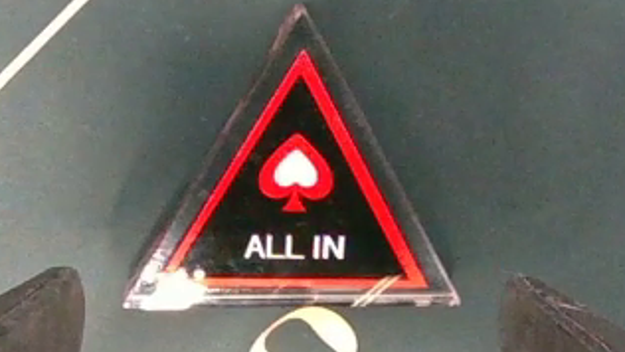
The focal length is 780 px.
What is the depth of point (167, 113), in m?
0.156
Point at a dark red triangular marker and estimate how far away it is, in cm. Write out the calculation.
Position in the image: (295, 214)
Edge pixels: (286, 22), (291, 303)
Size in the image = sqrt((291 - 286)**2 + (303 - 22)**2) = 281 px
True size ~ 5.8 cm
Depth = focal length * true size / size in the image = 780 * 5.8 / 281 = 16.1 cm
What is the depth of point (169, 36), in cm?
15.0
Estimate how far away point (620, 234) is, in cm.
17.3
